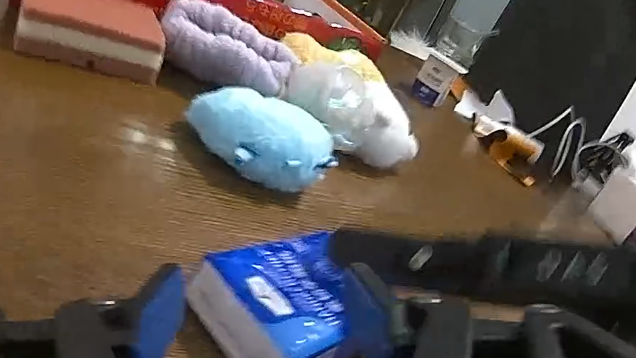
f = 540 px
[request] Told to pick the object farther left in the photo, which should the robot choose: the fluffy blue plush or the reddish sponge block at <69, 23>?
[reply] The reddish sponge block.
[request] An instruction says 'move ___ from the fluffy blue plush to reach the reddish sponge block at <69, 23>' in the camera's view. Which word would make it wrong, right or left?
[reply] Right.
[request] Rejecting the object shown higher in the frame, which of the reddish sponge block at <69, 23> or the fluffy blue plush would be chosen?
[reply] The fluffy blue plush.
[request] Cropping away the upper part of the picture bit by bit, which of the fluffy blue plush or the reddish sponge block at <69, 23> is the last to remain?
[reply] The fluffy blue plush.
